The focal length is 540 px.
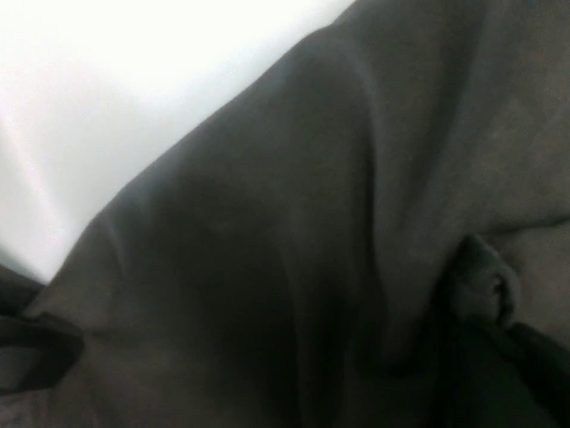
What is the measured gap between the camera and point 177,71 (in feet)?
0.65

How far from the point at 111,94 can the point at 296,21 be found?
2.87 inches

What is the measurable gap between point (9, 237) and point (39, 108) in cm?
5.0

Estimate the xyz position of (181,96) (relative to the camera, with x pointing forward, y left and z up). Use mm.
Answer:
(195, 37, 42)

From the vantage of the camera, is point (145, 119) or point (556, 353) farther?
point (145, 119)

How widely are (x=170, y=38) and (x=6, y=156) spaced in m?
0.08

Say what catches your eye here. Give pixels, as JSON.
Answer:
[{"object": "pinched tuft", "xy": [485, 288]}]

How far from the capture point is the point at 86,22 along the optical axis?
0.683 feet

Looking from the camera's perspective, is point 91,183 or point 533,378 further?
point 91,183

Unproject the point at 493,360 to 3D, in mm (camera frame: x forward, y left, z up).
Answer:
(93, -36, -25)

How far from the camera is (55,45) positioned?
20.9cm

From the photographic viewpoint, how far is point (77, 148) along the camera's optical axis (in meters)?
0.20

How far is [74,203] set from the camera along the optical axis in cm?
19.8

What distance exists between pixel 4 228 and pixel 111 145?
52 mm

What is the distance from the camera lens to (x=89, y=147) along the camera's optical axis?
0.657ft

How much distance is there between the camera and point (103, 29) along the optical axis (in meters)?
0.21

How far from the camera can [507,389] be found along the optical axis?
85mm
